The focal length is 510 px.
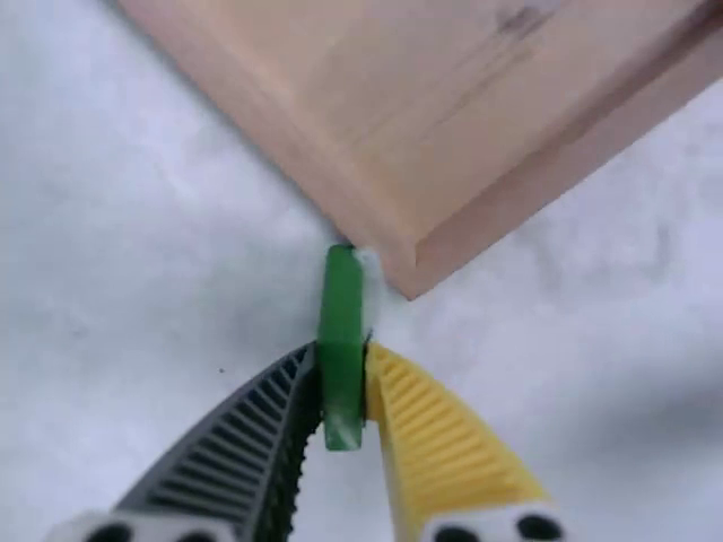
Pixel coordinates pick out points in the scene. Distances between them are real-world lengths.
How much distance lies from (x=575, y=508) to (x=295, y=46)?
0.169 m

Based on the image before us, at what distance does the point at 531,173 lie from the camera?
11.8cm

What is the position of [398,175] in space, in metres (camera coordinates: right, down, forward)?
(0.009, -0.023, 0.122)

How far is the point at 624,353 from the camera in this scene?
0.146m

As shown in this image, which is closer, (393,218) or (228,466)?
(228,466)

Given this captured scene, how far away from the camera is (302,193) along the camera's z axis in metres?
0.126

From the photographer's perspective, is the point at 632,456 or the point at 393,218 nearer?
the point at 393,218

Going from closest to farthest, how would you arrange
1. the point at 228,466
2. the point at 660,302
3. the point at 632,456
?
the point at 228,466, the point at 660,302, the point at 632,456

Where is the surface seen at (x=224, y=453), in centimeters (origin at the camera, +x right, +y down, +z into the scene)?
(-2.4, 3.1, 8.9)

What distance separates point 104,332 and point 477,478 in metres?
0.113

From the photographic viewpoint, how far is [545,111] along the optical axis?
0.115 metres

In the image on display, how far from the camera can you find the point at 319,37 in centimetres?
10.8

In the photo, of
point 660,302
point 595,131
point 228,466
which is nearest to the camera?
point 228,466

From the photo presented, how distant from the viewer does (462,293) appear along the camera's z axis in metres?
0.138

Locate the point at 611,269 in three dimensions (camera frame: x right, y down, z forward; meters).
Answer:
(0.065, -0.001, 0.134)

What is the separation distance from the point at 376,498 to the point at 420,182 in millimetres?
113

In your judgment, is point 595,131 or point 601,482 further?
point 601,482

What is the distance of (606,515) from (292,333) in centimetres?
12.8

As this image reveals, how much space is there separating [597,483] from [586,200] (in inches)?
3.97

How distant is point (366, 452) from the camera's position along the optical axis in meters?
0.166

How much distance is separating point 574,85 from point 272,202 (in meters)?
0.074

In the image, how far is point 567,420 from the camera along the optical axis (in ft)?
0.517

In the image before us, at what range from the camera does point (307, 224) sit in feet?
0.426
